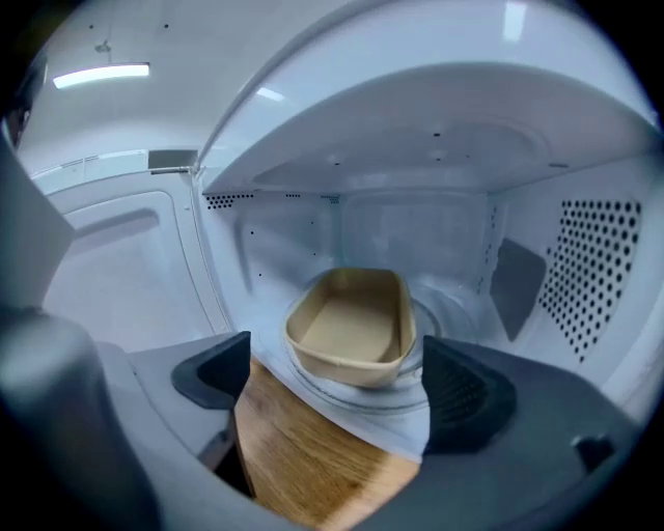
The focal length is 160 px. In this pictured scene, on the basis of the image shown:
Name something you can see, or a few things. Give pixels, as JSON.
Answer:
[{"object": "food container", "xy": [351, 327]}, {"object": "microwave", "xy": [415, 224]}, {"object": "turntable", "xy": [449, 313]}]

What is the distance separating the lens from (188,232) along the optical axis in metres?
0.32
